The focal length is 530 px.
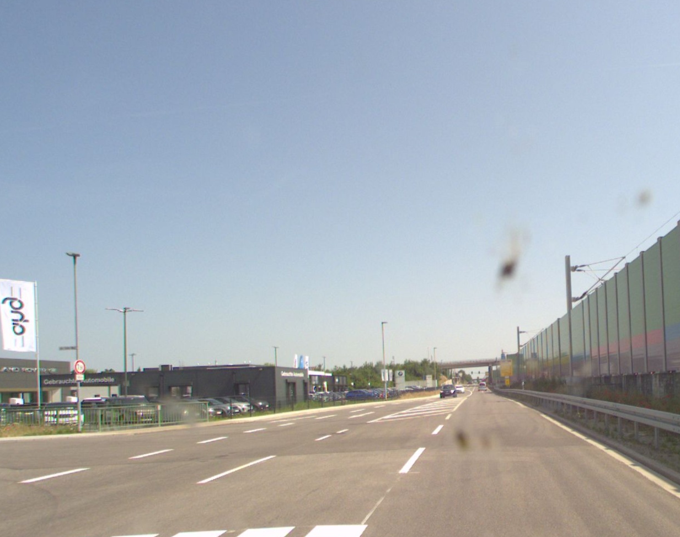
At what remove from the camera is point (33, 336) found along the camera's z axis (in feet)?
108

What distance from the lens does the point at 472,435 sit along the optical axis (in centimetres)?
1309

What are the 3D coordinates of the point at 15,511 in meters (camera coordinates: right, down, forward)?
(-4.35, 3.38, 8.29)

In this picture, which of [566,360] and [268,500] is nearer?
[268,500]

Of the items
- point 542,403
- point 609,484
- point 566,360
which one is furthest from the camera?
point 566,360

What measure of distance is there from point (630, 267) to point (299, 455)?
52.1 ft

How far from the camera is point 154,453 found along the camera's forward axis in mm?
14744

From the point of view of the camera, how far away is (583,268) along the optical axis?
34552mm

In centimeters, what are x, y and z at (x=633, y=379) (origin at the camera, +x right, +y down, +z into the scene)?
(1139, 404, 1851)

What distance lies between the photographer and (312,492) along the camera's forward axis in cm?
715

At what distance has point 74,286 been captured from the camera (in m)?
26.4

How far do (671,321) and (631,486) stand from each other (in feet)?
39.4

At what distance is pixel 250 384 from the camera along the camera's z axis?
52.1m

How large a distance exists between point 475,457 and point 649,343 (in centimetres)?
1237

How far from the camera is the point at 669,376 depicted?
48.6 feet

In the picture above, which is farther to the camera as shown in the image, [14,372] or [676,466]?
[14,372]

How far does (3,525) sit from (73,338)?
19.8 m

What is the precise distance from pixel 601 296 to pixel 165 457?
21.0 metres

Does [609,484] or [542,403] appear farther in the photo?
[542,403]

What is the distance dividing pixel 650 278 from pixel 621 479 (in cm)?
1383

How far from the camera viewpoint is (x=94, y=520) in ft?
22.7

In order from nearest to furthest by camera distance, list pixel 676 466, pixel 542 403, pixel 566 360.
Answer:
pixel 676 466
pixel 542 403
pixel 566 360

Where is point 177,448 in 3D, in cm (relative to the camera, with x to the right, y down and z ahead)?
(-436, 501, 1592)
